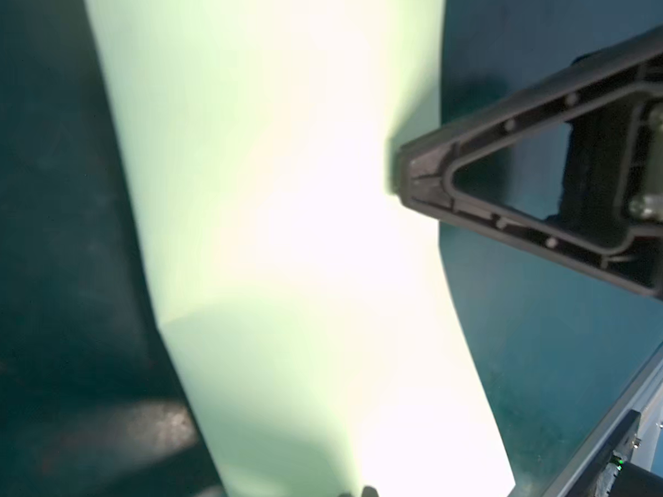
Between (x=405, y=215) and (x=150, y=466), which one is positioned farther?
(x=405, y=215)

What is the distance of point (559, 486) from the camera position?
0.901 ft

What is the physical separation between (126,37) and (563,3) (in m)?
0.17

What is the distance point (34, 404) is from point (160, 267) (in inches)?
1.29

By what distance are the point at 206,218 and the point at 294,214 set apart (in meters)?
0.02

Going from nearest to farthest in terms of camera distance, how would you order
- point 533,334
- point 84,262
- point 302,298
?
point 84,262 < point 302,298 < point 533,334

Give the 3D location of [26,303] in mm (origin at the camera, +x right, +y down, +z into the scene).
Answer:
(-55, 10, 71)

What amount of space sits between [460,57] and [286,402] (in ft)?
0.38

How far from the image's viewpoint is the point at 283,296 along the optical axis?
94 mm

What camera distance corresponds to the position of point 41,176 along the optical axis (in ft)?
0.23

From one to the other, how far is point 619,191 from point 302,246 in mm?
88

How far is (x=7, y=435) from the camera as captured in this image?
0.234 ft

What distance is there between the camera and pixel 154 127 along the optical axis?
75 mm

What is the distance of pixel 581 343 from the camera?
251 mm

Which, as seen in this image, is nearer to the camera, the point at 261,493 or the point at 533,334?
the point at 261,493

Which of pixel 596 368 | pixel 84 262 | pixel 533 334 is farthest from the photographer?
pixel 596 368

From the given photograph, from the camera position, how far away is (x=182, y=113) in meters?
0.08

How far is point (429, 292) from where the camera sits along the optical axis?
124 mm

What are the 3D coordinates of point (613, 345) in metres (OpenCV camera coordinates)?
(0.248, 0.080, 0.304)

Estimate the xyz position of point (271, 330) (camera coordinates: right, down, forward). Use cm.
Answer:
(-1.5, 2.0, 9.5)

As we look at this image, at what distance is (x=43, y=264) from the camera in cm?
7.1

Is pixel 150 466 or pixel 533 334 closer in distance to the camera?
pixel 150 466

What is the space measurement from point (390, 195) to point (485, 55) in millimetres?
67
